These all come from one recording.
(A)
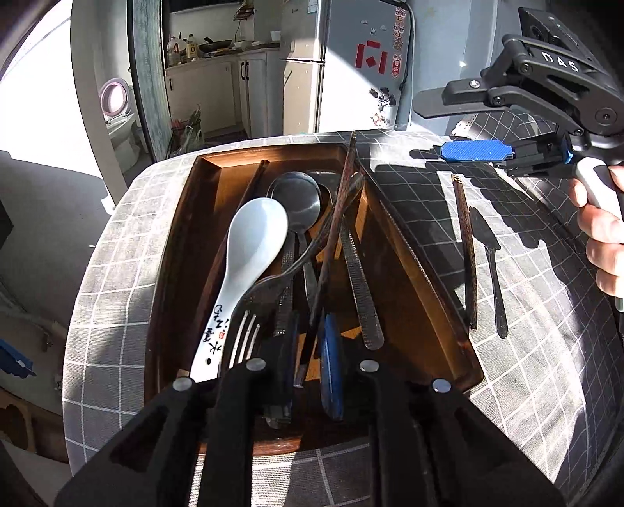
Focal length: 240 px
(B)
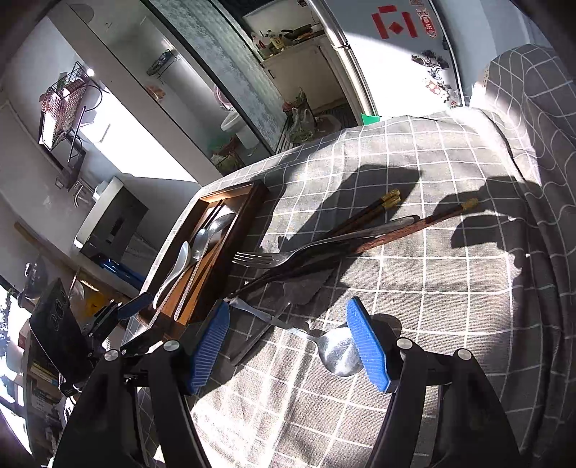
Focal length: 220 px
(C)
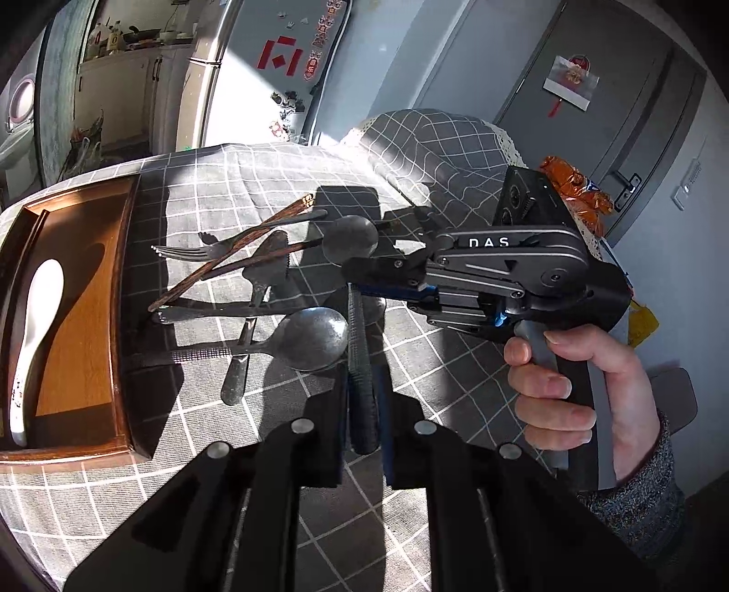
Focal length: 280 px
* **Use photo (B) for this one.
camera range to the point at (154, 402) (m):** 0.044
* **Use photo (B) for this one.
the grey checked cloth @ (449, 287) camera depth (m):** 0.139
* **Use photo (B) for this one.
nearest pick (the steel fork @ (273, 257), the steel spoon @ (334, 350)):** steel spoon
